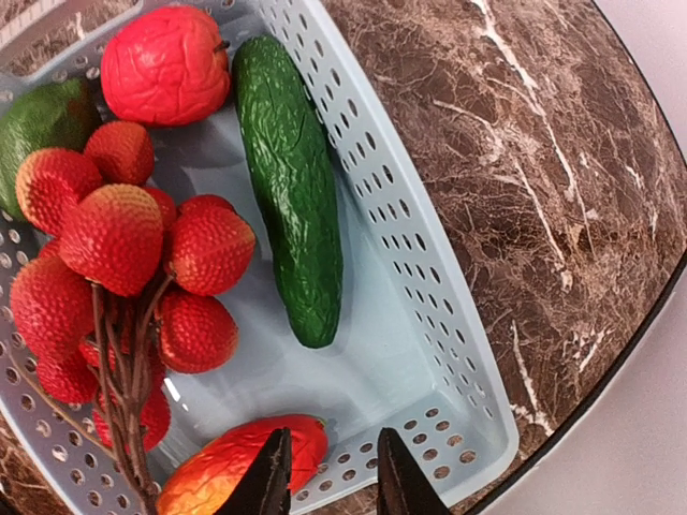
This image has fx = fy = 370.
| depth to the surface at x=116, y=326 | 12.1 cm |
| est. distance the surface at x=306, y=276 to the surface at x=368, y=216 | 5.1 cm |
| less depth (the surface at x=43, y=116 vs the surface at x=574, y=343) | the surface at x=43, y=116 |
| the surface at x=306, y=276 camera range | 17.0 cm |
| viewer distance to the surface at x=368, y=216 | 19.6 cm |
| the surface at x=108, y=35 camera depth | 14.4 cm |
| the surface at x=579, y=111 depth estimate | 22.7 cm |
